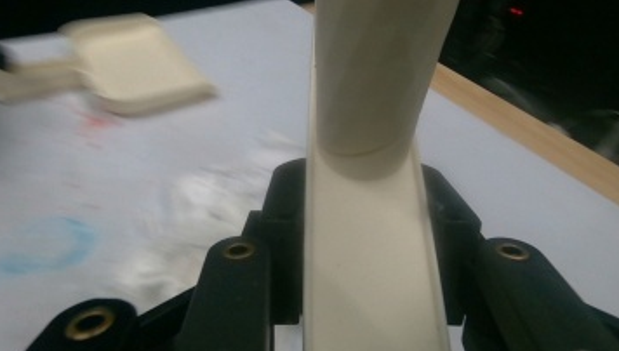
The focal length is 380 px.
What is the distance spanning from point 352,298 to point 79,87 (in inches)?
15.38

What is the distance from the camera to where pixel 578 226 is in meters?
0.295

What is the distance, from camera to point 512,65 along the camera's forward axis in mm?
1670

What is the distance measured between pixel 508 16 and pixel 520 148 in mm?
1603

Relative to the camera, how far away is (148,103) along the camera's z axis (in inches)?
13.50

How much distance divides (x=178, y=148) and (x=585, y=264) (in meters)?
0.330

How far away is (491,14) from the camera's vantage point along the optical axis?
5.246ft

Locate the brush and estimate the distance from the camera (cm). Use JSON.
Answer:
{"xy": [376, 268], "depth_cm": 7.5}

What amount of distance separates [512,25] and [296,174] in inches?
75.44

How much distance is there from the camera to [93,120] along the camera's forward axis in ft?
1.107

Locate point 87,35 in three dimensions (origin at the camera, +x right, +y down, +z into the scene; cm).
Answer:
(-24.6, -15.6, 42.8)

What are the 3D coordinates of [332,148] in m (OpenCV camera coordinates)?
(0.006, -0.007, 0.093)

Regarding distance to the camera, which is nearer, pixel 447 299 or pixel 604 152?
pixel 447 299

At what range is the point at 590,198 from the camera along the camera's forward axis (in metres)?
0.321

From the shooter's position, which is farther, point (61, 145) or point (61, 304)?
point (61, 145)

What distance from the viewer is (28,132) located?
32.0 centimetres

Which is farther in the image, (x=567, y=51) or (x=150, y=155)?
(x=567, y=51)

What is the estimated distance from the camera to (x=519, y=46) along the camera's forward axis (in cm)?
163.1
